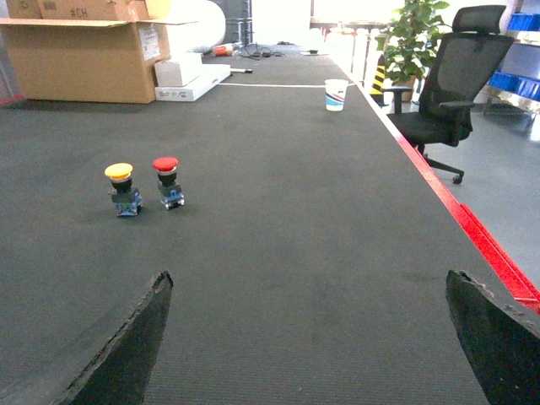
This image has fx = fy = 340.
(1) Does the camera see the point at (384, 384) from a shorter distance than the red strip at (489, 254)?
A: Yes
B: No
Solution: A
(2) Does the camera see the point at (329, 261) from a shorter distance than the point at (150, 12)?
A: No
B: Yes
Solution: B
(3) Does the camera see the point at (185, 294) from a shorter distance than the point at (325, 231)?
A: No
B: Yes
Solution: B
(4) Does the camera see the point at (88, 145) from a shorter distance than the point at (100, 322)?
A: Yes
B: No
Solution: B
